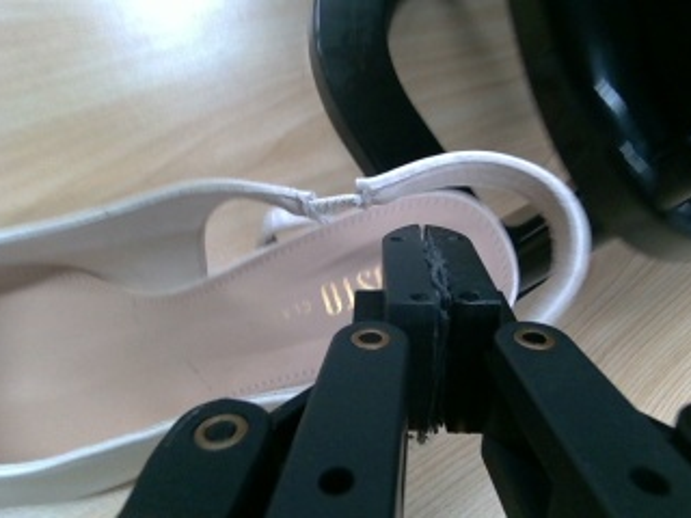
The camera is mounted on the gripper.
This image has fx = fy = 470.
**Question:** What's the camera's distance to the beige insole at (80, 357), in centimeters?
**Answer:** 17cm

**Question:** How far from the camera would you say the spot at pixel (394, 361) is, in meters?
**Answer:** 0.07m

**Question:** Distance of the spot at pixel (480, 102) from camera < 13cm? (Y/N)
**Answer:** N

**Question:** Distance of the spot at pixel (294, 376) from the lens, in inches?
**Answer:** 7in

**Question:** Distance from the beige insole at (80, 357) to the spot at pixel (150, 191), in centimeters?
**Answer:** 7cm

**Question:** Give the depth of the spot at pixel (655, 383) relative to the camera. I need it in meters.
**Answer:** 0.22m

